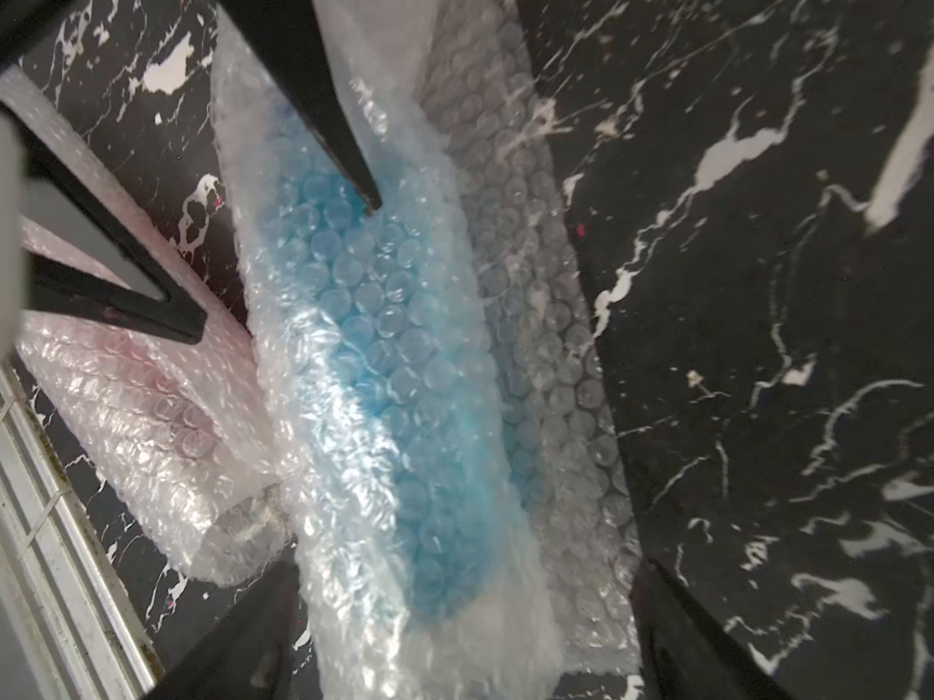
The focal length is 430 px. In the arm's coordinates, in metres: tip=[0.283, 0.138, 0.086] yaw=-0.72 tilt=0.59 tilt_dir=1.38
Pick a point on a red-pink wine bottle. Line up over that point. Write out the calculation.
Red-pink wine bottle: pixel (134, 401)
Spot straight below the gripper: (531, 485)
Error right in the picture ≈ -0.138 m
Error up in the picture ≈ 0.031 m
Picture right, in the arm's axes = (cos(yaw), sin(yaw)) = (cos(-0.72), sin(-0.72)) = (0.752, -0.659)
Picture up, in the arm's axes = (-sin(yaw), cos(yaw)) = (0.659, 0.752)
Move = error right × picture right + error up × picture up = -0.138 × (0.752, -0.659) + 0.031 × (0.659, 0.752) = (-0.083, 0.114) m
Target = tip + move = (0.283, 0.138) + (-0.083, 0.114) = (0.200, 0.252) m
Distance to move = √((-0.083)² + 0.114²) = 0.141 m
Already lined up (within 0.02 m)? 0.141 ≥ 0.02, so no
